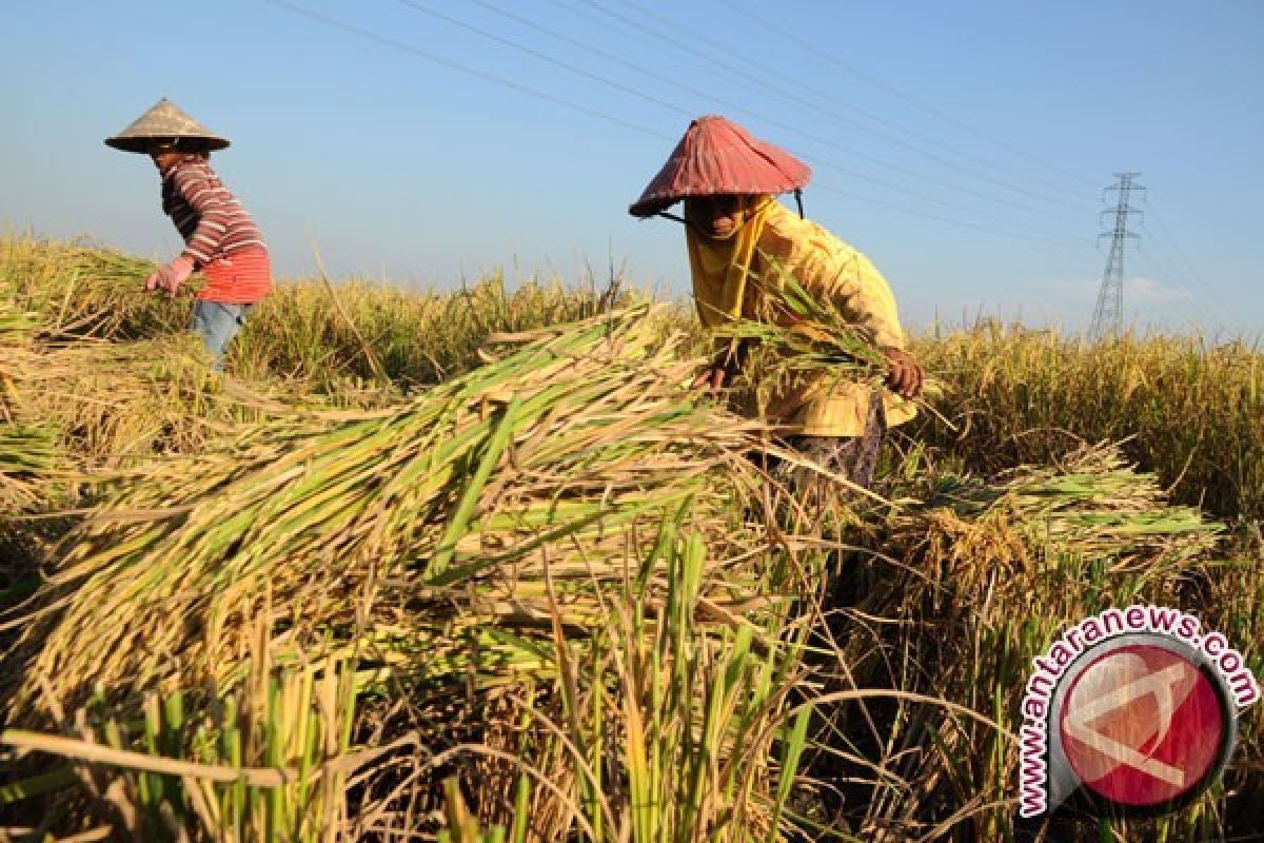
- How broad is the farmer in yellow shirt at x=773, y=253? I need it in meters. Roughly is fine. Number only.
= 0.5
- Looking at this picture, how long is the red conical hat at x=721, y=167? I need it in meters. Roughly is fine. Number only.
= 0.4
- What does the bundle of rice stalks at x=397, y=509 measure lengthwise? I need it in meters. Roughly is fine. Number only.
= 1.0
